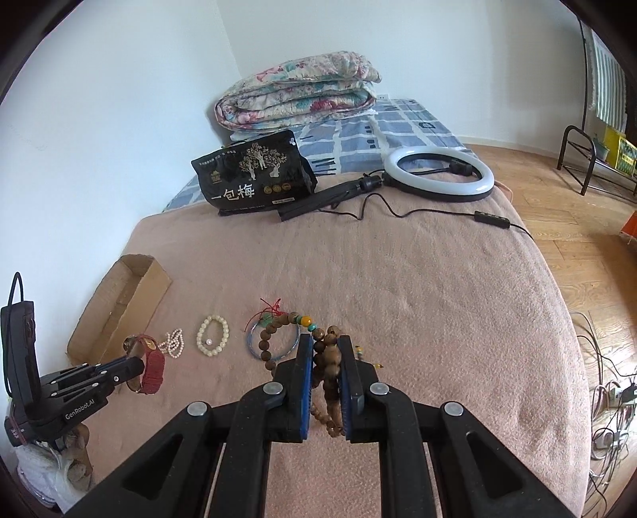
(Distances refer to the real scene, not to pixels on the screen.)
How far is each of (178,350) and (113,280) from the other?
288 millimetres

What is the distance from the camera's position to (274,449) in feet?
0.68

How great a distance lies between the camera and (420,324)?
266 mm

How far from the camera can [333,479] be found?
0.18 meters

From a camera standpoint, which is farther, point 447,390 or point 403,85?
point 403,85

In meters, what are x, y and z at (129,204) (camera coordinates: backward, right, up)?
(-0.576, -0.602, 0.229)

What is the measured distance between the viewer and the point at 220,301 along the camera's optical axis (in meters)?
0.35

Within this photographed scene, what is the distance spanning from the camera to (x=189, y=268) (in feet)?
1.40

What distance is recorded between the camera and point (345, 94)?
837 millimetres

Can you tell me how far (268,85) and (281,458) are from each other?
3.843 feet

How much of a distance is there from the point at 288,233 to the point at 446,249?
26.2cm

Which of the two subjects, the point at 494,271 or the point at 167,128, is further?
the point at 167,128

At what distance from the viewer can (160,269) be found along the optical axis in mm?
381

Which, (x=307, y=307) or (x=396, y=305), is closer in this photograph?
(x=396, y=305)

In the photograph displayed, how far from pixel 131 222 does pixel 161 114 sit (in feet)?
1.46

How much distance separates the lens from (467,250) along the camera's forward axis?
0.32 m

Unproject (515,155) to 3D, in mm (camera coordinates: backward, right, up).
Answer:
(-1114, 1326, 822)

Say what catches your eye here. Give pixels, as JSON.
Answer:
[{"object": "brown wooden bead strand", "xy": [329, 359]}, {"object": "blue bangle", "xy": [275, 339]}]
